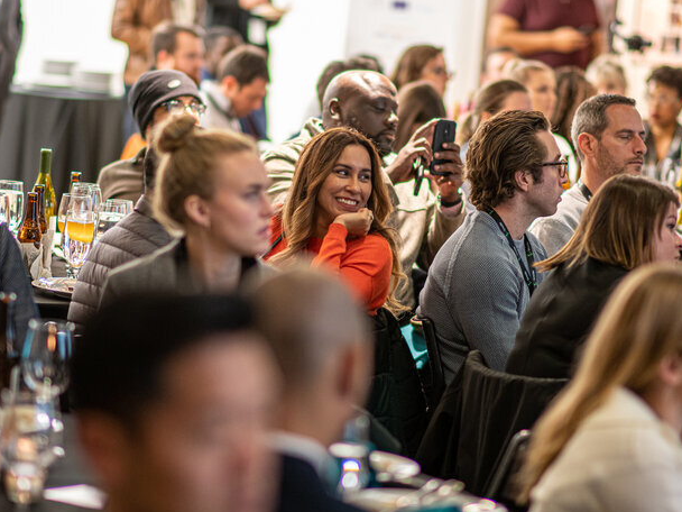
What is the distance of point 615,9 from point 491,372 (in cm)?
1453

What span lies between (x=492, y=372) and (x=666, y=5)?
1459cm

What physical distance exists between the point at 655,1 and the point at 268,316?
648 inches

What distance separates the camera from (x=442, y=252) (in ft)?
21.1

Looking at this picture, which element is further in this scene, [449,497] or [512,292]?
[512,292]

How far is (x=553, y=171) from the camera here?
6.88 meters

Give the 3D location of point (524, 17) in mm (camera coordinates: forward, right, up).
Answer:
(17209, 1479, 1922)

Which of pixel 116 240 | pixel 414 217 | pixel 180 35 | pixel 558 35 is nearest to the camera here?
pixel 116 240

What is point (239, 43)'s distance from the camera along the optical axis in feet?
51.4

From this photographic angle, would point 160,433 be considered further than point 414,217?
No

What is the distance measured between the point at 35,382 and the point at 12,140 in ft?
33.5

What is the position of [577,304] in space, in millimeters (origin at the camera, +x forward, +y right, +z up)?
(5188, 574, -119)

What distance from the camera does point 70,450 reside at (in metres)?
3.83

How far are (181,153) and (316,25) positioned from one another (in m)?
14.2

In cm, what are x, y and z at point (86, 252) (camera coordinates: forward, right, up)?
(699, -83, 1)

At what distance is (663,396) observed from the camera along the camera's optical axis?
3472mm

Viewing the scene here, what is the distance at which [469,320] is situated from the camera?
6165 millimetres

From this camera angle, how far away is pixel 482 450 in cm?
497

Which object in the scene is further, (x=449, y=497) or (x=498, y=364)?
(x=498, y=364)

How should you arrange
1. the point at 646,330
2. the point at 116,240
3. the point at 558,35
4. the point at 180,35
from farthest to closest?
1. the point at 558,35
2. the point at 180,35
3. the point at 116,240
4. the point at 646,330

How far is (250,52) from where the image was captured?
12815mm

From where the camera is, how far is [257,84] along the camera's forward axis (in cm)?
1269

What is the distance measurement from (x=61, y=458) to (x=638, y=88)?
16.0 m
